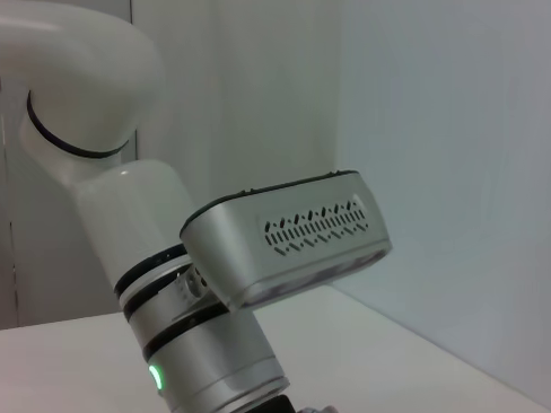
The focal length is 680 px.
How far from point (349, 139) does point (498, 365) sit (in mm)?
324

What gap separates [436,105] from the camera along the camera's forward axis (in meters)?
0.688

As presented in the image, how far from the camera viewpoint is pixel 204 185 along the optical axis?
1.605 meters

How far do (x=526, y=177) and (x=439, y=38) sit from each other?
17.5cm

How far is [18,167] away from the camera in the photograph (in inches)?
70.67

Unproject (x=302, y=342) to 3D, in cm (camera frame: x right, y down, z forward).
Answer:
(2.7, 14.0, 70.5)

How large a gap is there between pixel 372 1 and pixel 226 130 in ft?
2.448

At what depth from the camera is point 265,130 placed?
52.83 inches

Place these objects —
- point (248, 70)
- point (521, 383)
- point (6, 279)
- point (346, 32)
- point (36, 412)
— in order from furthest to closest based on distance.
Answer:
point (6, 279) → point (248, 70) → point (346, 32) → point (521, 383) → point (36, 412)

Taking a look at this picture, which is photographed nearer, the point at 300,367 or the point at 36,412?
the point at 36,412

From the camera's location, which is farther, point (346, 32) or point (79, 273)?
point (79, 273)

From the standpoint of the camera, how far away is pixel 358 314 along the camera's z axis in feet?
2.593

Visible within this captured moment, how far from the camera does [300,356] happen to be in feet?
2.210

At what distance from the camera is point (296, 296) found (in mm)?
837

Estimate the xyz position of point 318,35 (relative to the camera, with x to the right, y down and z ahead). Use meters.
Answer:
(0.074, -0.291, 1.162)

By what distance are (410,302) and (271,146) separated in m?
0.648

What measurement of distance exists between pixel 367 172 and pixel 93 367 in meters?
0.373

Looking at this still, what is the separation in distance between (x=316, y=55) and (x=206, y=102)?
0.447 m

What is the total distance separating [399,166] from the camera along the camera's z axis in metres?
0.748

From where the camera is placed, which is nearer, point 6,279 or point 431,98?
point 431,98

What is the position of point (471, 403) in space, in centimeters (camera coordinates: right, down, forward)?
(17.1, 17.2, 59.4)

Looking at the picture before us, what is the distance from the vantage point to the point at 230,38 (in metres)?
1.430

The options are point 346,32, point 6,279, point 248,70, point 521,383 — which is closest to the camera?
point 521,383
